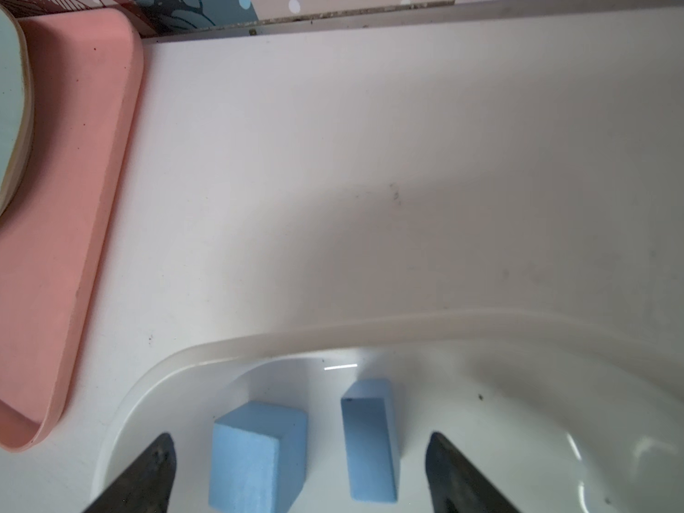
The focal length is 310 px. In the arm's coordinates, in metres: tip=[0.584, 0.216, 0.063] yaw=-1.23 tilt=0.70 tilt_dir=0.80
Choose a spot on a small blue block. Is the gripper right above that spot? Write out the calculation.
Small blue block: pixel (259, 437)
Spot straight below the gripper: (337, 412)
Offset right in the picture ≈ -0.023 m
Offset up in the picture ≈ -0.005 m
Picture right, in the arm's axes = (cos(yaw), sin(yaw)) = (cos(-1.23), sin(-1.23)) = (0.334, -0.942)
Picture up, in the arm's axes = (-sin(yaw), cos(yaw)) = (0.942, 0.334)
Move = offset right × picture right + offset up × picture up = -0.023 × (0.334, -0.942) + (-0.005) × (0.942, 0.334) = (-0.012, 0.020) m
Target = tip + move = (0.584, 0.216) + (-0.012, 0.020) = (0.572, 0.236) m
Distance to move = √((-0.012)² + 0.020²) = 0.023 m
Lined up (within 0.02 m)? 0.023 ≥ 0.02, so no
